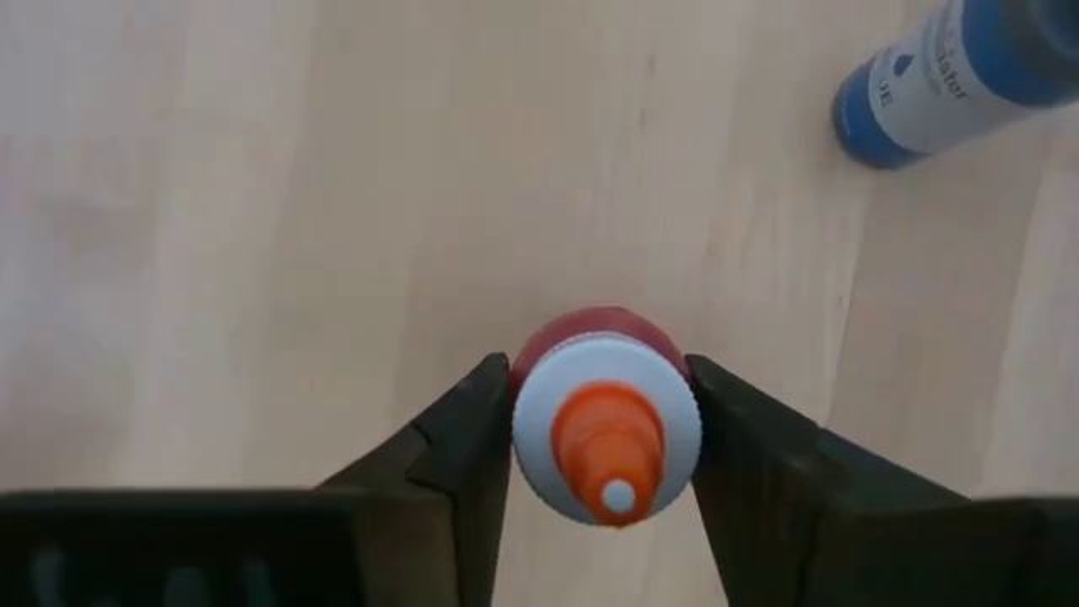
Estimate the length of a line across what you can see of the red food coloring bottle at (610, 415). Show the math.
True size ≈ 2.7 cm
Edges: (514, 443), (691, 393)
Size in pixels = √((691 - 514)² + (443 - 393)²) = 184 px
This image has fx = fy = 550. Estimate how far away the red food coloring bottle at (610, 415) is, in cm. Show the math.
Distance = focal length × true size / size in pixels = 550 × 2.7 / 184 = 8.1 cm
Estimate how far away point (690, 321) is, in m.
0.17
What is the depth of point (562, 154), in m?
0.18
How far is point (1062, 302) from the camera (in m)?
0.17
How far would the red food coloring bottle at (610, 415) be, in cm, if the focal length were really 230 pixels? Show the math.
Distance = focal length × true size / size in pixels = 230 × 2.7 / 184 = 3.4 cm
